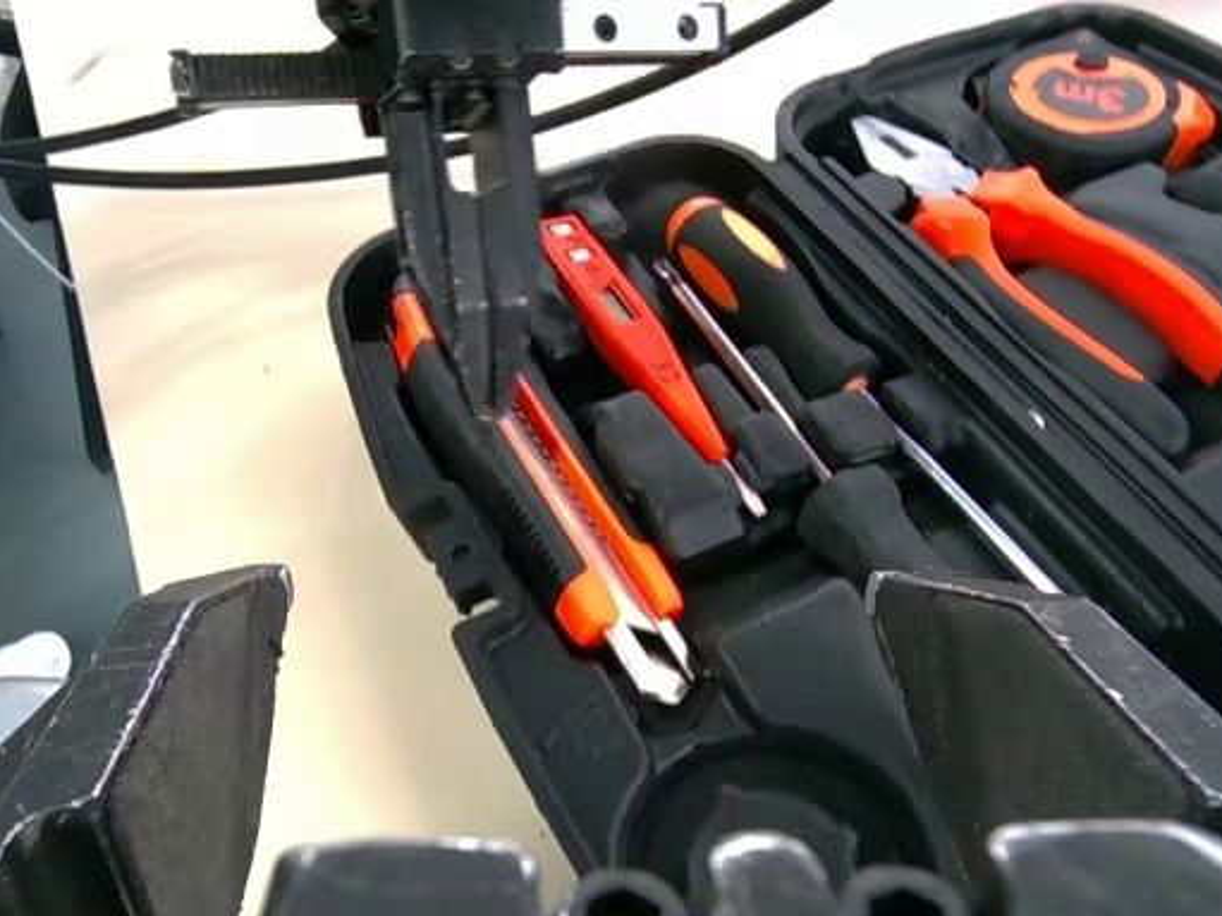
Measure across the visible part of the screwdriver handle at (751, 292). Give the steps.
Real span ≈ 2.3 cm
Opposite edges: (723, 318), (787, 260)
Span in pixels = √((787 - 723)² + (318 - 260)²) = 86 px
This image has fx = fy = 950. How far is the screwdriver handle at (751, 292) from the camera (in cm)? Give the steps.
Distance from the camera = focal length · real span / span in pixels = 950 · 2.3 / 86 = 25.4 cm
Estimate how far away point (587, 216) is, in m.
0.292
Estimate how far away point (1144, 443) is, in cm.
21.5
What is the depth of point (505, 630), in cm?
21.0
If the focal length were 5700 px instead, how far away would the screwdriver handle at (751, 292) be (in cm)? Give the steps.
Distance from the camera = focal length · real span / span in pixels = 5700 · 2.3 / 86 = 152.4 cm
